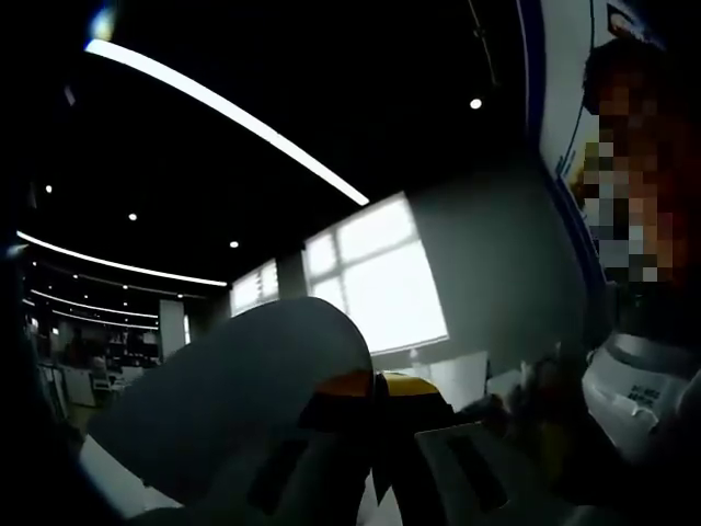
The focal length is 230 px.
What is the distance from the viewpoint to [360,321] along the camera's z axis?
9.068 ft

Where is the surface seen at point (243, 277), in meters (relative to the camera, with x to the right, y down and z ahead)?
(-2.564, 0.273, 4.108)

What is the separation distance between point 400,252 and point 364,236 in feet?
1.83

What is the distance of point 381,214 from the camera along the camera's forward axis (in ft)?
9.43

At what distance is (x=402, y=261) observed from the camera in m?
2.63

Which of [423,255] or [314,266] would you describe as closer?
[423,255]

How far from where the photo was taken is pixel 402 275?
2604 mm

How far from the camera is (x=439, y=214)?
2.49m

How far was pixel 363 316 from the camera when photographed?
2.77m

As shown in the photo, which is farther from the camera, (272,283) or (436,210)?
(272,283)

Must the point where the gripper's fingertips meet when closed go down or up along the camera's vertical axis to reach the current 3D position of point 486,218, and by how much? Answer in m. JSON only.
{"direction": "up", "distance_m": 0.533}

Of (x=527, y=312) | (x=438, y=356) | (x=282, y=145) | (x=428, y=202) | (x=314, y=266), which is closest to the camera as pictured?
(x=282, y=145)

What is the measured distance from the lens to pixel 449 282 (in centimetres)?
232.0

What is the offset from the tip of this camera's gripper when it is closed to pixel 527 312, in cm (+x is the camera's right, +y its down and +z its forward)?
(151.6, 42.4, 172.1)

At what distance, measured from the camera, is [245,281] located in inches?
161.75

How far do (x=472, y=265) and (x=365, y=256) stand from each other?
1.30 metres

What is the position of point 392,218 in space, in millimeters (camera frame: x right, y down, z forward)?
(254, -556, 2788)

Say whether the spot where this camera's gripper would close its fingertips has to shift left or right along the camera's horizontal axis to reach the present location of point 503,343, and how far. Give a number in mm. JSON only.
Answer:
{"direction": "right", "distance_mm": 1298}

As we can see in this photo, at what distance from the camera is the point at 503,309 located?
6.509 feet

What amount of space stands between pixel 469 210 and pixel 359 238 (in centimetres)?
140.7

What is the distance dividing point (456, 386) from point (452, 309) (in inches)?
52.01

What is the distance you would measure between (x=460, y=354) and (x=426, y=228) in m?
1.43

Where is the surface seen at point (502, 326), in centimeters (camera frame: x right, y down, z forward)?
(128.3, 60.9, 196.1)

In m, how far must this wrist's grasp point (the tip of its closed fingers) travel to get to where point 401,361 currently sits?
2.55

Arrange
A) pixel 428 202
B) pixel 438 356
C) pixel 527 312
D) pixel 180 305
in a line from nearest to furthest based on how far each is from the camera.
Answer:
pixel 527 312, pixel 438 356, pixel 428 202, pixel 180 305

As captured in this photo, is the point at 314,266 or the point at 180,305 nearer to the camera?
the point at 314,266

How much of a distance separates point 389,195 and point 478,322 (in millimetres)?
1853
